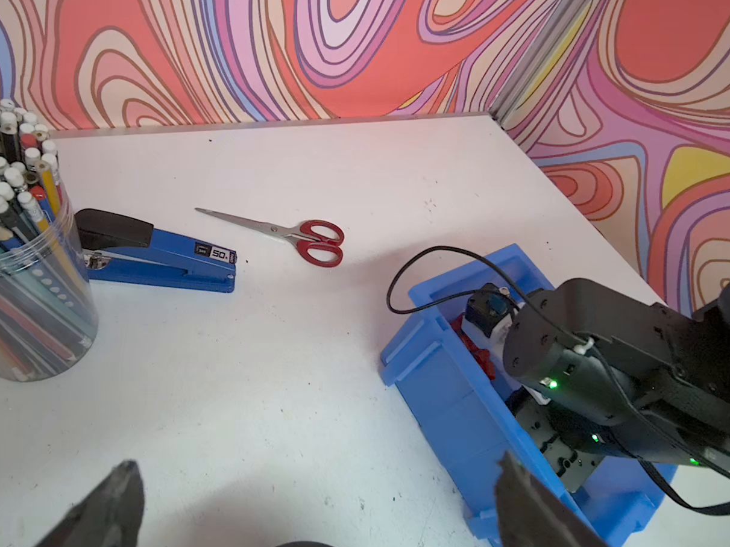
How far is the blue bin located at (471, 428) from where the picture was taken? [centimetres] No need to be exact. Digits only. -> 34
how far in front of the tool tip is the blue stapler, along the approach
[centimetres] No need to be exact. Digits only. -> 26
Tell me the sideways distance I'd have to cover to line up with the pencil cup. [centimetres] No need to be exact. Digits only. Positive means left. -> +18
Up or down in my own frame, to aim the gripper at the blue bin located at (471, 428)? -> down
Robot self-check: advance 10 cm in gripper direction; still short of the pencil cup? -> yes
